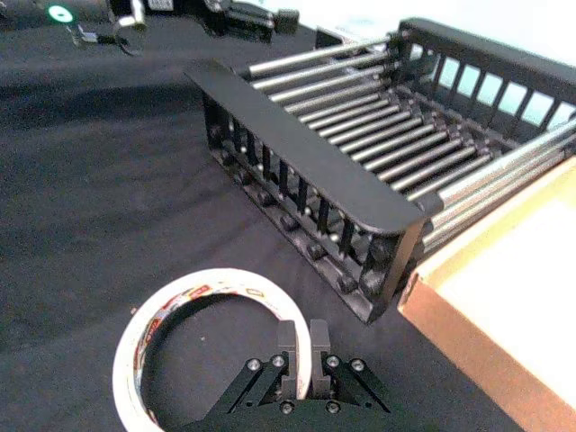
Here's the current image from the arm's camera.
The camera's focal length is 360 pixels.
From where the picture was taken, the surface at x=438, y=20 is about 44.6 cm away.
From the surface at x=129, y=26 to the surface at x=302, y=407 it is 28.8 cm.
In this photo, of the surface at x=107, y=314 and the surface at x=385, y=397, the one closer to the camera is the surface at x=385, y=397.
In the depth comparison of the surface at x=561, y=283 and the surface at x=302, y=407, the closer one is the surface at x=302, y=407.
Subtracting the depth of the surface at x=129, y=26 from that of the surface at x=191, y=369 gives -7.7 cm.
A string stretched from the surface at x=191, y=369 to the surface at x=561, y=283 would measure 24.4 cm.
